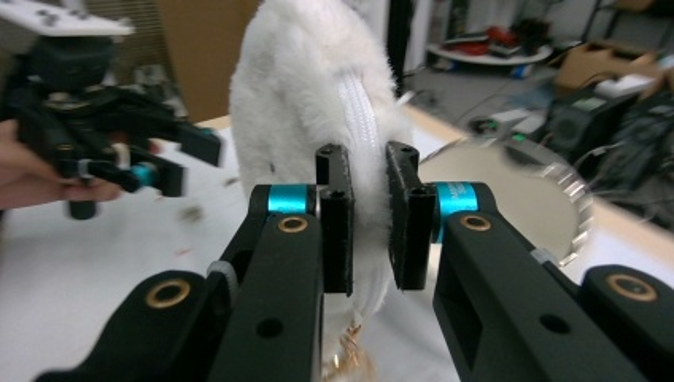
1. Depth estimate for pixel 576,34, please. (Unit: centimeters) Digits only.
250.9
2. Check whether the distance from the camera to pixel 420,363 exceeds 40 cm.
nope
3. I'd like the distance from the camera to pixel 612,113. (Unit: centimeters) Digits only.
132.2
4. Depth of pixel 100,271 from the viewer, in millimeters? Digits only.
304
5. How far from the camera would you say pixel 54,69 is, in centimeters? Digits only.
22.6
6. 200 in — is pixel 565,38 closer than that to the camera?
yep
